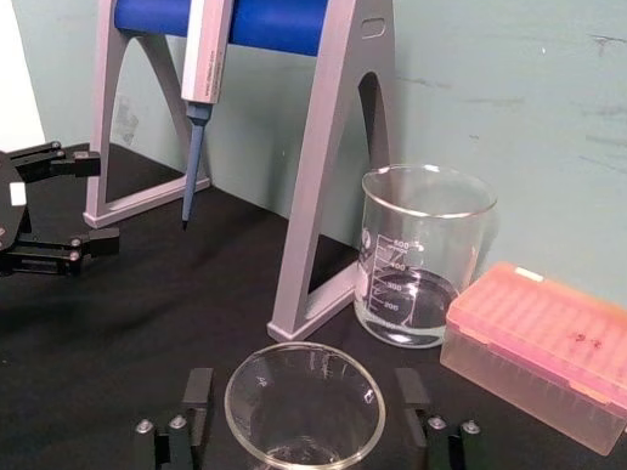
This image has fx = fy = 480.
Q: Distance of the point at (623, 425) from the lens?
A: 0.435 m B: 0.282 m
A: B
Q: How far from the camera would you say the point at (370, 54) is?
A: 0.066 m B: 0.030 m C: 0.316 m D: 0.145 m
A: C
Q: How far is the point at (623, 425) from the point at (151, 366)?
A: 0.187 m B: 0.118 m C: 0.298 m
A: C
Q: I want to know how far the point at (335, 67) is from the camera.
A: 0.301 m B: 0.167 m
A: A
